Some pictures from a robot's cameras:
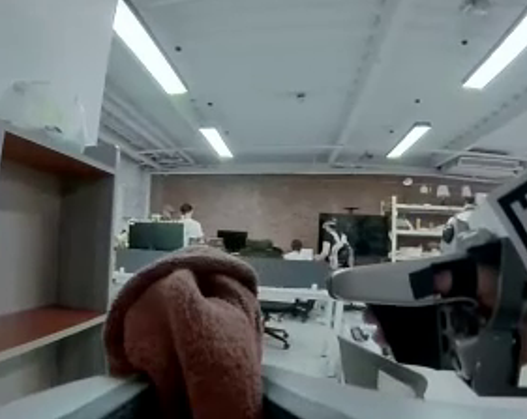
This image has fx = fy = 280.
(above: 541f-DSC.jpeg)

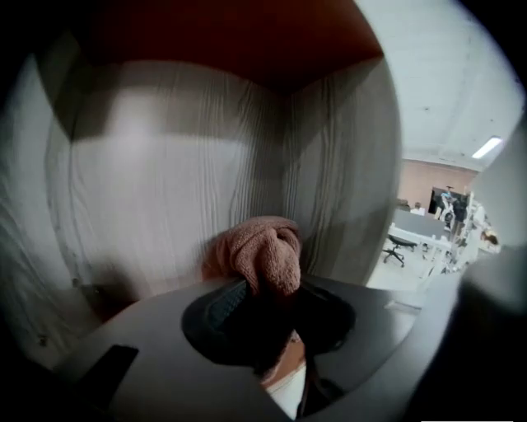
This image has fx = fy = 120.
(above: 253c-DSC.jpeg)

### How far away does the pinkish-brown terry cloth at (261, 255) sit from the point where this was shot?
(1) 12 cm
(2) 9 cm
2

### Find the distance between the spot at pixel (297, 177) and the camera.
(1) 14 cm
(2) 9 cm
1

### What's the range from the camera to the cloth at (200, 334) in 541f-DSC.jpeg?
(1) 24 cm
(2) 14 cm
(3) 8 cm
3

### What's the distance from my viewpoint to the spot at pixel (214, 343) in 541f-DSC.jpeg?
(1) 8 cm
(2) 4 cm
1

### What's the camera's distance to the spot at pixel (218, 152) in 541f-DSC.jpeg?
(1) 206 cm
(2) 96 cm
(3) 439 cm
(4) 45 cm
3

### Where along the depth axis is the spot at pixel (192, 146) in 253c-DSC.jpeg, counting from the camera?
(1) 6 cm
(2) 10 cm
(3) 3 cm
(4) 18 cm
2

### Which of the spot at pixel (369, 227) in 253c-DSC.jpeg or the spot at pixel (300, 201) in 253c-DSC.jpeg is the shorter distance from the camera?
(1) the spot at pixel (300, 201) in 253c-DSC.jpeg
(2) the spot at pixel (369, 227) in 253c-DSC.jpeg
2

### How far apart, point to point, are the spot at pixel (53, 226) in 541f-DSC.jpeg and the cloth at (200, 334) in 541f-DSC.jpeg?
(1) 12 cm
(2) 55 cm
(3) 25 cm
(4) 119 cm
2

